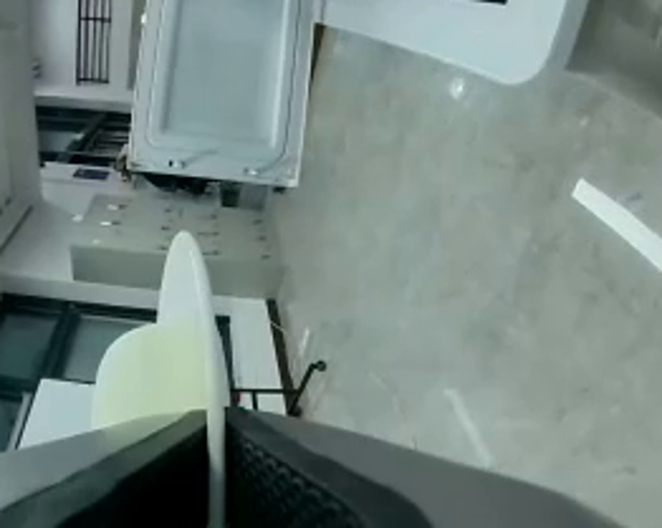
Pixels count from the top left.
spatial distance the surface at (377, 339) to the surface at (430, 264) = 0.51 metres
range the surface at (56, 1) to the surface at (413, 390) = 4.92 metres
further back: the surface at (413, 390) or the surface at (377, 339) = The surface at (377, 339)
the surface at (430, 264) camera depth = 1.56 metres
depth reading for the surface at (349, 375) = 2.10 metres
